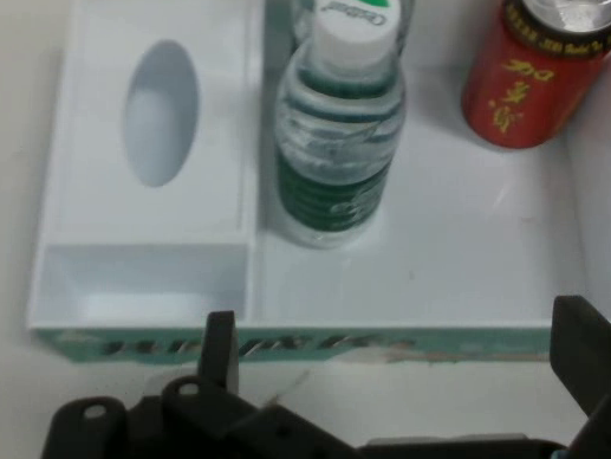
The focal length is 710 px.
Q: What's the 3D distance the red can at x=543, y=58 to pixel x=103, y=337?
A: 26.3 cm
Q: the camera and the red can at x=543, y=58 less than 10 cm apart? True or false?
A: false
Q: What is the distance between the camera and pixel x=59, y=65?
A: 49.6 cm
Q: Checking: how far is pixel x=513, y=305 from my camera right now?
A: 41.8 cm
